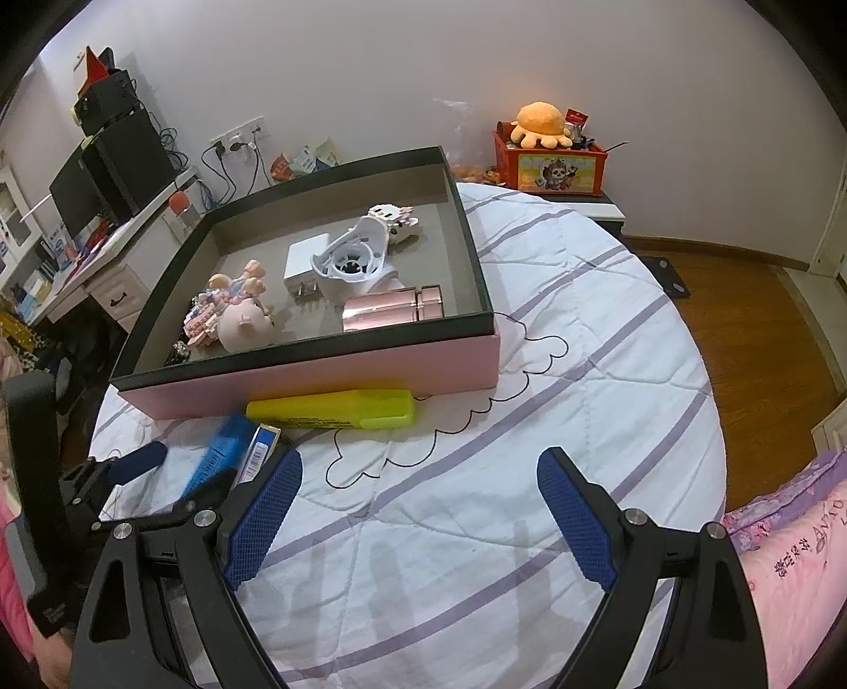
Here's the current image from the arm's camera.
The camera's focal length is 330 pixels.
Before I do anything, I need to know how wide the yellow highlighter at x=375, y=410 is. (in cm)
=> approximately 1.9 cm
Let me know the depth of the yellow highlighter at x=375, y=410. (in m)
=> approximately 0.168 m
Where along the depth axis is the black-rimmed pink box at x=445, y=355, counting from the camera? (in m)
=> approximately 0.156 m
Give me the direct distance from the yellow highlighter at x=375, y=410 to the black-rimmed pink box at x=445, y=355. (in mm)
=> approximately 47 mm
